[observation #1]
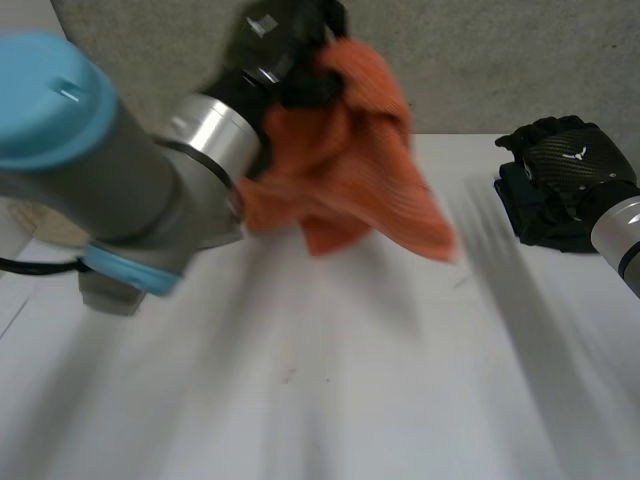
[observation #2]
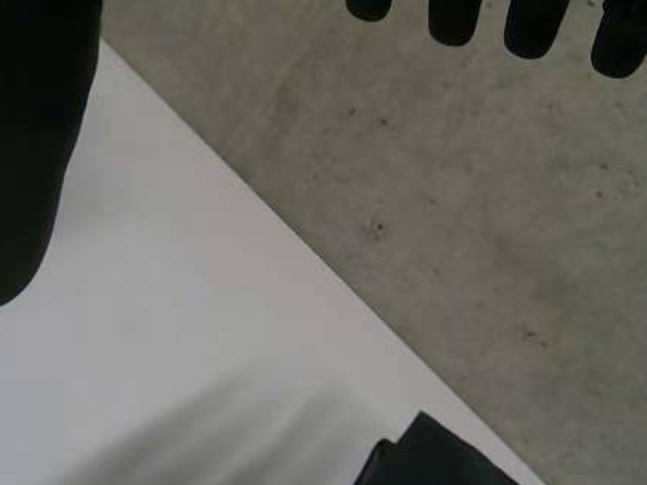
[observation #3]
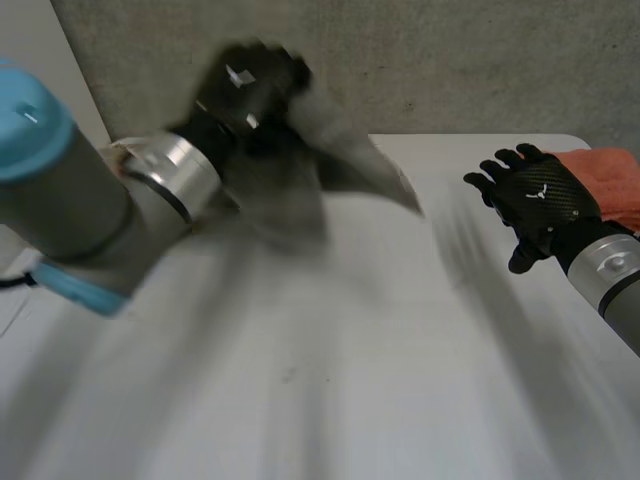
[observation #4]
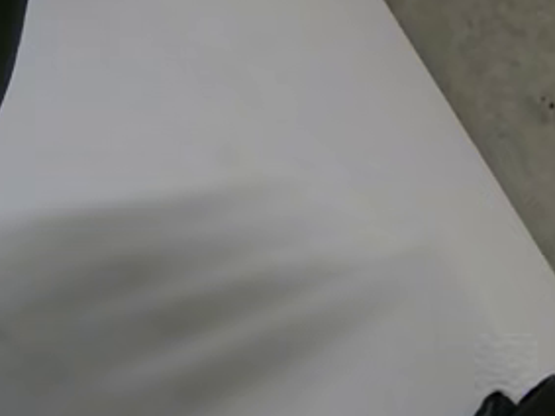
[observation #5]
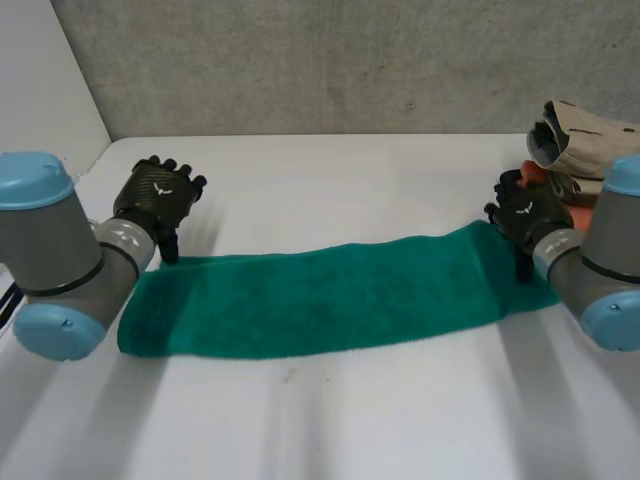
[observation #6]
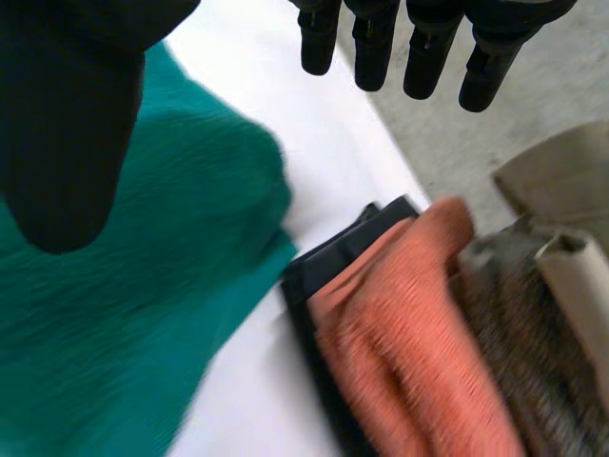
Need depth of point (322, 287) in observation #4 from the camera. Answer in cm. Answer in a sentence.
Seen from the camera, point (322, 287) in observation #4 lies at a depth of 38.1 centimeters.
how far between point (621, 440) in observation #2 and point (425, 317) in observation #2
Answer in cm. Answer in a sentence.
distance from point (621, 440) in observation #2 to point (425, 317) in observation #2 is roughly 24.1 centimeters
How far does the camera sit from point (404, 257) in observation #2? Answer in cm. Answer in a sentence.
The camera is separated from point (404, 257) in observation #2 by 66.7 centimeters.
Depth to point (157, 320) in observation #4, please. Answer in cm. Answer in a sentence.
Relative to the camera, point (157, 320) in observation #4 sits at a depth of 29.9 centimeters.
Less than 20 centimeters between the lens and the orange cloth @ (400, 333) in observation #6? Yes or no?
Yes
